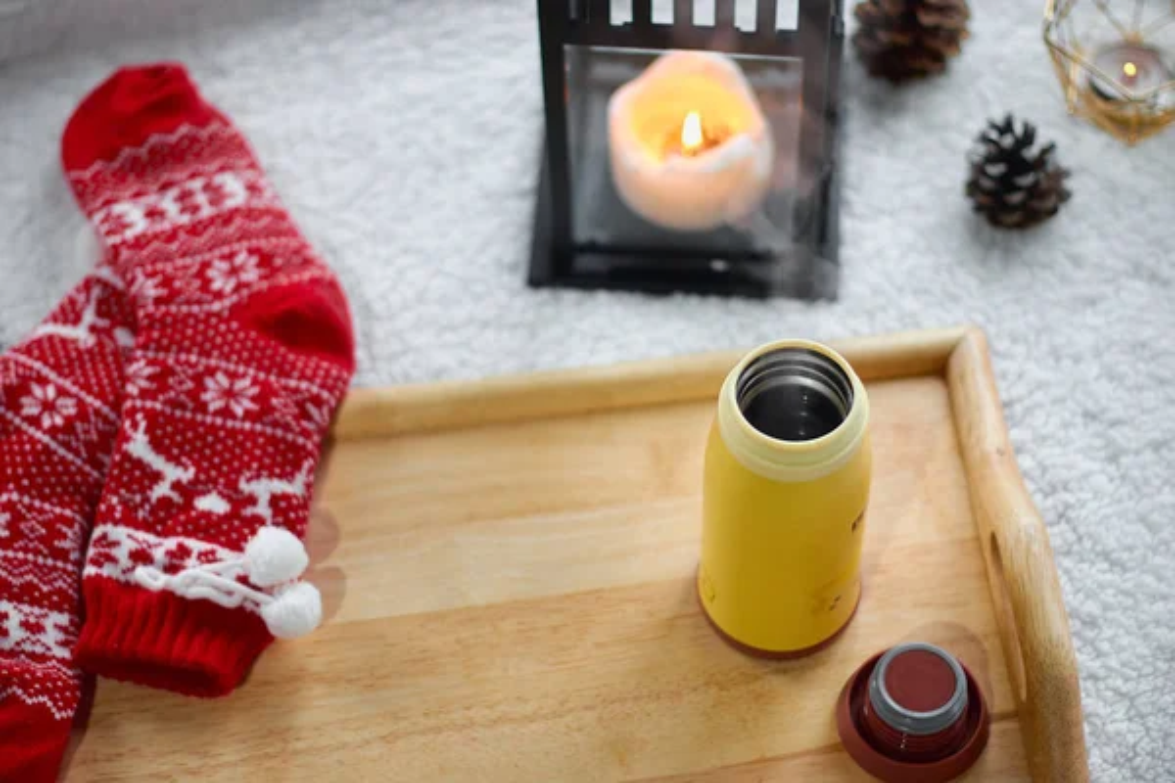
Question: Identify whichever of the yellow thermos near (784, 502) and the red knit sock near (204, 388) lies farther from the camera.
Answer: red knit sock

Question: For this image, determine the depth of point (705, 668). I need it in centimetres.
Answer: 103.4

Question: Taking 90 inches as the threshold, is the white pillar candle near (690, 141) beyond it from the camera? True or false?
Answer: False

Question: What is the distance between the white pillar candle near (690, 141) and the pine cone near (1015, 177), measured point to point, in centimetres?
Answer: 18.6

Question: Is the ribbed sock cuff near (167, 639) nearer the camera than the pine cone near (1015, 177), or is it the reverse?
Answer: ribbed sock cuff

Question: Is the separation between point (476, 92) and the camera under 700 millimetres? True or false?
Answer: False

